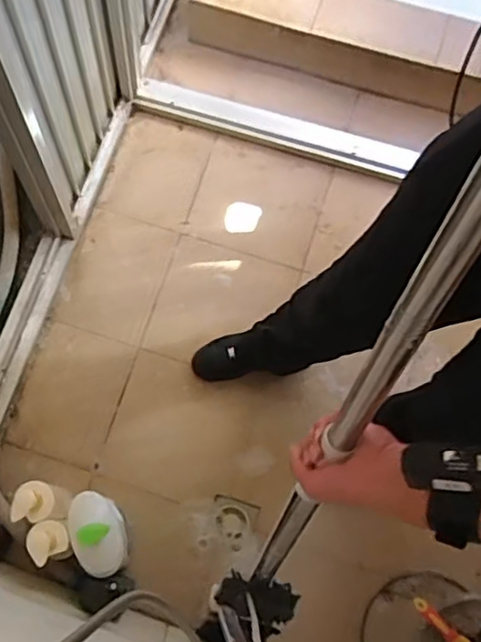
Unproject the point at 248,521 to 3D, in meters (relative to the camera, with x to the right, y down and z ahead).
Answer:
(0.013, 0.430, 1.306)

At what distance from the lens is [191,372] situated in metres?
1.39

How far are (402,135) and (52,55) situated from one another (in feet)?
2.71

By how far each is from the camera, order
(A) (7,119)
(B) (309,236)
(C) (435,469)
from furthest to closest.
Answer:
1. (B) (309,236)
2. (A) (7,119)
3. (C) (435,469)

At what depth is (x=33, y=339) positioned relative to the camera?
53.35 inches

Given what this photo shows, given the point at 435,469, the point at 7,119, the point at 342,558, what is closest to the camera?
the point at 435,469

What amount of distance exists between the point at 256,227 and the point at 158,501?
2.217 feet

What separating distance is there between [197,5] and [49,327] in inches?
32.76

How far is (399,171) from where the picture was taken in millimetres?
1559

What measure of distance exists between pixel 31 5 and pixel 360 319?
882mm

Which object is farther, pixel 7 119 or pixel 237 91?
pixel 237 91

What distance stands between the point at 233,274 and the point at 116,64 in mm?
583

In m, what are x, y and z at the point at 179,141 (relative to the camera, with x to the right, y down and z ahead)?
(-0.157, -0.440, 1.563)

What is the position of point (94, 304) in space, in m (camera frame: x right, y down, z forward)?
(-0.339, -0.037, 1.395)

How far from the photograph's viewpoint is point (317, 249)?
150.5cm

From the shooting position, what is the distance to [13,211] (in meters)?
1.38

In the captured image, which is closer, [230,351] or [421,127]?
[230,351]

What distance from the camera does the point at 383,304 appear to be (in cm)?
87.9

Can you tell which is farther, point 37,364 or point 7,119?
point 37,364

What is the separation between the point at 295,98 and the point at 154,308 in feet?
2.14

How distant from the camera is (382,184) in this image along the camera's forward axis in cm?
156.6

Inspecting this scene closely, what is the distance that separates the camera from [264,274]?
1473 mm

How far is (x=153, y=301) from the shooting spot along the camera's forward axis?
4.642 ft
